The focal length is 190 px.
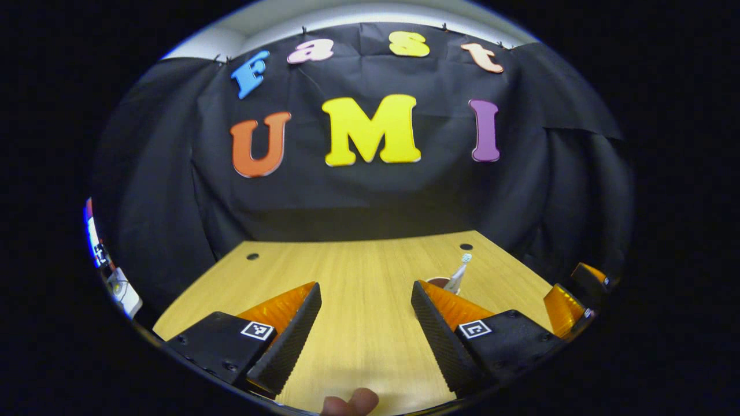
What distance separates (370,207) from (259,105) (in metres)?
0.422

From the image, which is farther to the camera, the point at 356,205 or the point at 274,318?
the point at 356,205

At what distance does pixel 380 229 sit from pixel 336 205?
12.5 cm

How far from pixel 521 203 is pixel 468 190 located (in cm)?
22.5

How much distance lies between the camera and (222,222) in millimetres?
425

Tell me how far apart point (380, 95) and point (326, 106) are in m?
0.127

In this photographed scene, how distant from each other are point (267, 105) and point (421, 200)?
0.476 m

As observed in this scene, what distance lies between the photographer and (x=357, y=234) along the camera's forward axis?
1.501 ft

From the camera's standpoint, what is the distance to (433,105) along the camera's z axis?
350 mm

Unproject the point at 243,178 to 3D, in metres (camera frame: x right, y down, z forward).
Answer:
(-0.323, -0.099, 0.391)

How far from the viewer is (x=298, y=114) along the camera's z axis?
35.4cm

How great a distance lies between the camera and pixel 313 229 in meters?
0.444

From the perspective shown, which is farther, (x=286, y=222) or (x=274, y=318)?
(x=286, y=222)

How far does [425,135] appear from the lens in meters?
0.381

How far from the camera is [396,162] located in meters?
0.411

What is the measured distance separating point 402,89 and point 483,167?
308mm

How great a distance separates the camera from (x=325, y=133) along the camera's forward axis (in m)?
0.375

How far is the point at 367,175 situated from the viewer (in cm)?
40.6

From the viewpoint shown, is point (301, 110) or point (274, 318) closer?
point (274, 318)

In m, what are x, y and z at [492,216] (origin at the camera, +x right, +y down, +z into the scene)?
(0.382, 0.016, 0.480)

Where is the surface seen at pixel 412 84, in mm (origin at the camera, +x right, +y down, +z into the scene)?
(106, -348, 336)
